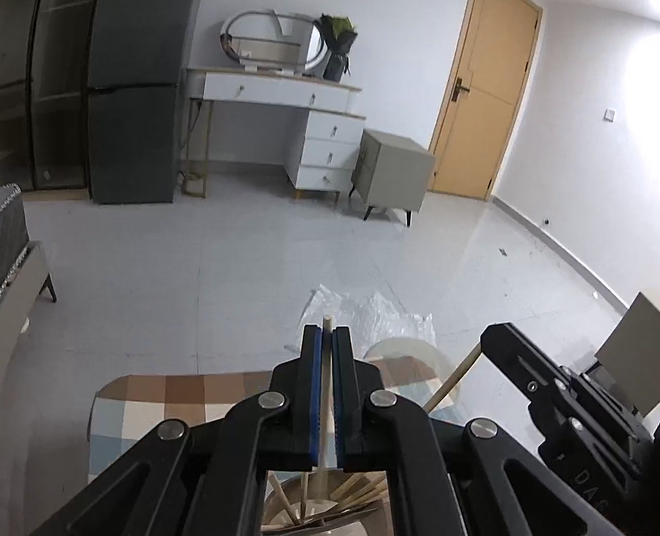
Operator: Say whether the dark grey fridge @ (142,74) sits closer to the lens than the checked cloth @ (179,404) does.
Robot: No.
Operator: Let me know the depth of the yellow wooden door @ (487,90).
Robot: 7.3ft.
Operator: What distance separates the point at (366,239) from the camera?
Robot: 5.5ft.
